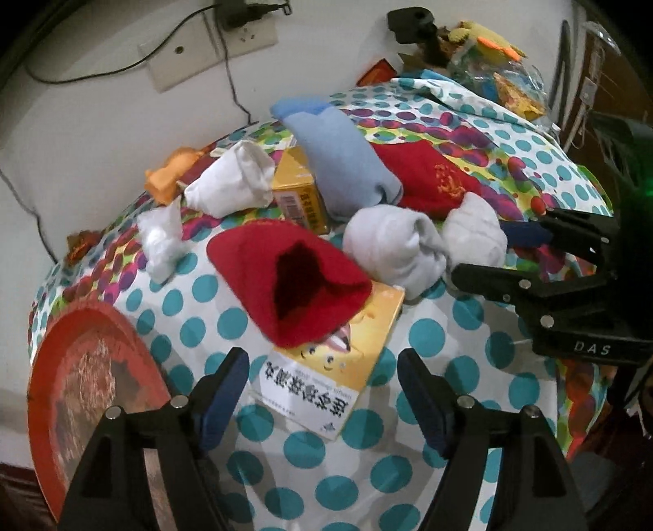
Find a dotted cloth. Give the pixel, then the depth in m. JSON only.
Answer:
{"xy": [428, 335], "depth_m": 0.144}

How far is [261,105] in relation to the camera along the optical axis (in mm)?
293

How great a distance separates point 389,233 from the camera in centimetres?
11.1

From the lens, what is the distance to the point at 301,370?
116 mm

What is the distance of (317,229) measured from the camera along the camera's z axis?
0.603ft

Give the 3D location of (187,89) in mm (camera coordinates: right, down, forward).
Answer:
(-172, -246, 214)

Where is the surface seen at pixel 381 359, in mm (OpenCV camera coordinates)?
(35, 46, 142)

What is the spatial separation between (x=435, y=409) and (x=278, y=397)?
0.242 feet

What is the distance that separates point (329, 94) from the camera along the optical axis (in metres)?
0.333

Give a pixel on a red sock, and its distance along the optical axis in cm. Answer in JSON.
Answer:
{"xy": [293, 282], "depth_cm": 12.1}

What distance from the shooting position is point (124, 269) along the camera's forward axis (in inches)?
8.24

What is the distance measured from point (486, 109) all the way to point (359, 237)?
13.36 inches

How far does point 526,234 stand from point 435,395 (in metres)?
0.142

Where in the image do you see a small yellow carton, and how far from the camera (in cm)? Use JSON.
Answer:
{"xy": [302, 192], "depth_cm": 15.4}

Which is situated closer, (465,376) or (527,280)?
(527,280)

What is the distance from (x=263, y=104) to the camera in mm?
294

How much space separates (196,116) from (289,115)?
229mm

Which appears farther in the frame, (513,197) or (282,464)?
(513,197)

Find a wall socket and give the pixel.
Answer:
(245, 32)

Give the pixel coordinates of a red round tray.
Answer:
(82, 388)

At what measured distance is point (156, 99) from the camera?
7.77 inches

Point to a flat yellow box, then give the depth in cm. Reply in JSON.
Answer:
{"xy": [346, 359], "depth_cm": 11.6}
